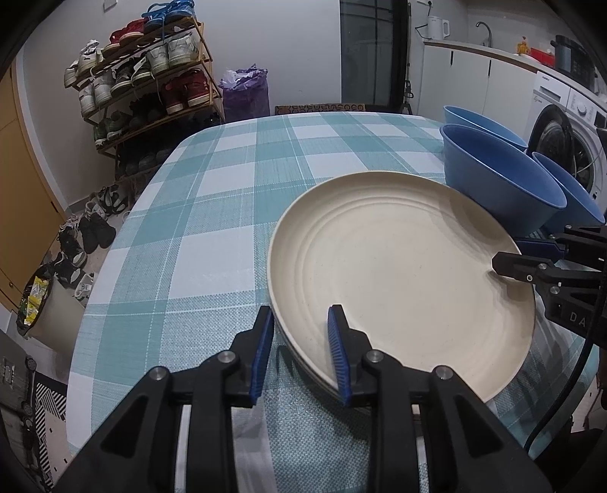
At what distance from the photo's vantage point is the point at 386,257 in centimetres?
16.7

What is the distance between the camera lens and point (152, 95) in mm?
722

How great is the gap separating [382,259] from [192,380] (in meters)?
0.146

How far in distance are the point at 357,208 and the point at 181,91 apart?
0.971 m

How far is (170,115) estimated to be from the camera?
76.0cm

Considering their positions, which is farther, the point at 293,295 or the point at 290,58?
the point at 290,58

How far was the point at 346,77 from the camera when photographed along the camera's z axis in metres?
1.471

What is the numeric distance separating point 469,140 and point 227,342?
340 millimetres

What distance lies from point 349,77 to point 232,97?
128.4 cm

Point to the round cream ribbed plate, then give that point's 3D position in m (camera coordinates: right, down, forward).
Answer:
(402,273), at (0.074, 0.016, 0.159)

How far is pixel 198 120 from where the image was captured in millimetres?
960

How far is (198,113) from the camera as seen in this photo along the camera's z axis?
0.967 metres

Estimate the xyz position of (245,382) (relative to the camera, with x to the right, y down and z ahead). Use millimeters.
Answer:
(-19, 44, 67)

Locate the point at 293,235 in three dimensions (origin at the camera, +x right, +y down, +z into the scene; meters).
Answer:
(-0.006, -0.011, 0.166)

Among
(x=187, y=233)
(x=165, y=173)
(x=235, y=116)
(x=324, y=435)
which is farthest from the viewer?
(x=235, y=116)

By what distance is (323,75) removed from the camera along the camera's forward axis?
946 mm

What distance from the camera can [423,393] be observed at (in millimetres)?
61

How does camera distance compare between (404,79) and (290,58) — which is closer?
(290,58)
